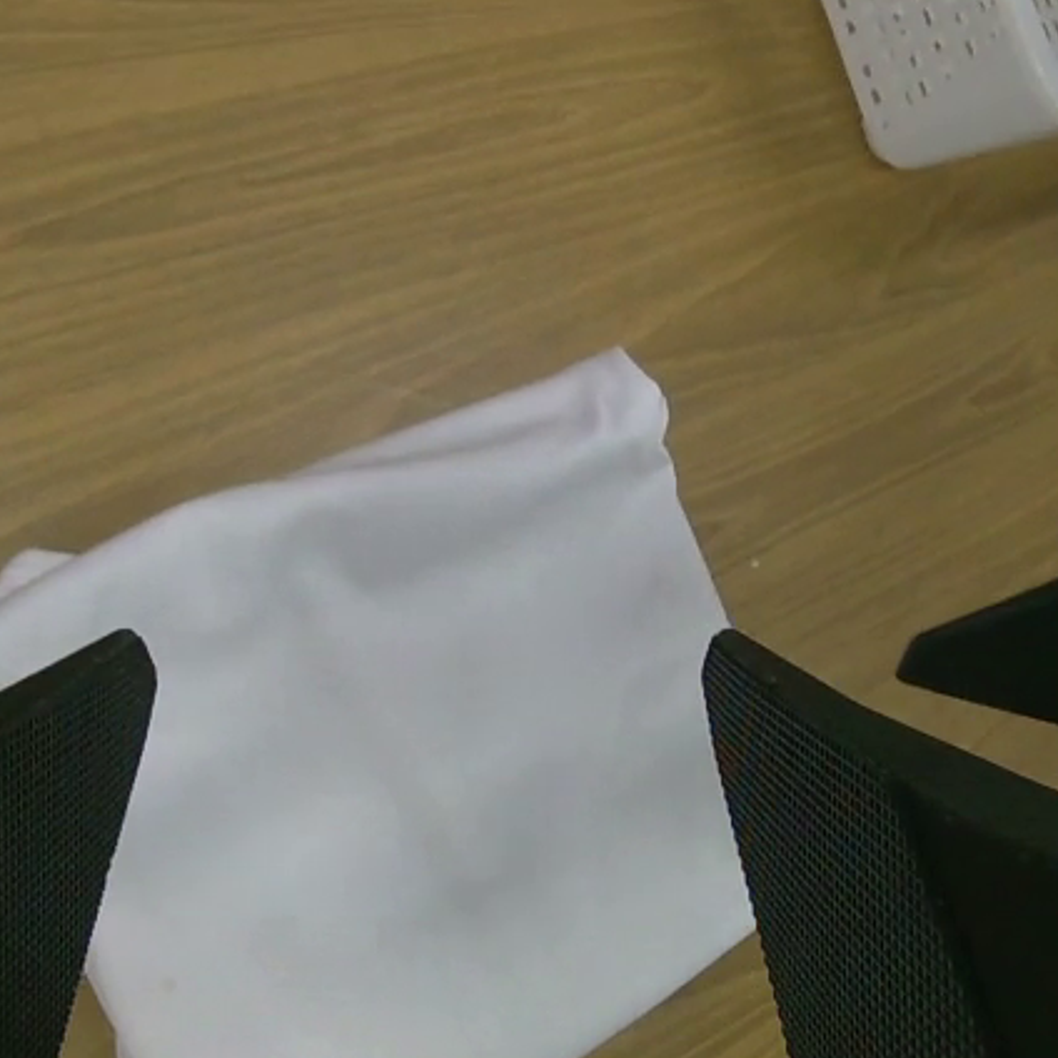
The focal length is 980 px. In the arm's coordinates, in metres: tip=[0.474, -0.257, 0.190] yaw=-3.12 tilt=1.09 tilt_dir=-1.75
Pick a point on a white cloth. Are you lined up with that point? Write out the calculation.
White cloth: pixel (425, 847)
Spot straight below the gripper: (264, 677)
Offset right in the image ≈ 0.049 m
Offset up in the image ≈ -0.050 m
Image right, in the arm's axes = (cos(yaw), sin(yaw)) = (cos(-3.12), sin(-3.12)) = (-1.000, -0.022)
Image up, in the arm's axes = (-sin(yaw), cos(yaw)) = (0.022, -1.000)
Move = offset right × image right + offset up × image up = 0.049 × (-1.000, -0.022) + (-0.050) × (0.022, -1.000) = (-0.050, 0.049) m
Goal = tip + move = (0.474, -0.257) + (-0.050, 0.049) = (0.424, -0.208) m
Distance to move = √((-0.050)² + 0.049²) = 0.070 m
Lined up (within 0.02 m)? 0.070 ≥ 0.02, so no
